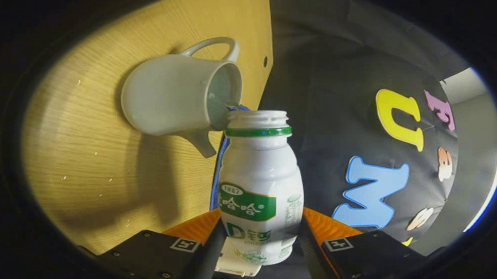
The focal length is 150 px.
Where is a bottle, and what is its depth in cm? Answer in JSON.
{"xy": [261, 196], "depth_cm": 8.5}
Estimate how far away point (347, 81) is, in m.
0.449
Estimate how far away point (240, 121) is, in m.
0.085
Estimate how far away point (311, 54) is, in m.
0.442
